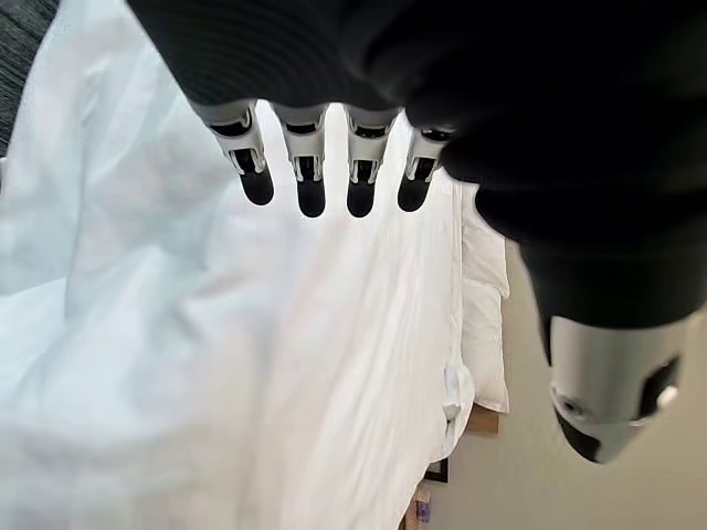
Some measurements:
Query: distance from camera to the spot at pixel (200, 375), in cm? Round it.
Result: 21cm.
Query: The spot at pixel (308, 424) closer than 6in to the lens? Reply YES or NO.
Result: NO.
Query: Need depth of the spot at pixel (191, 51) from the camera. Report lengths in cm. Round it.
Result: 7cm.
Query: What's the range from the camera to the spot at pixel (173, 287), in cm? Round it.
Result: 21cm.
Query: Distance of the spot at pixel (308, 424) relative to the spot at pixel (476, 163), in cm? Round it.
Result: 22cm.
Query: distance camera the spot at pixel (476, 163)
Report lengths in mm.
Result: 72mm.
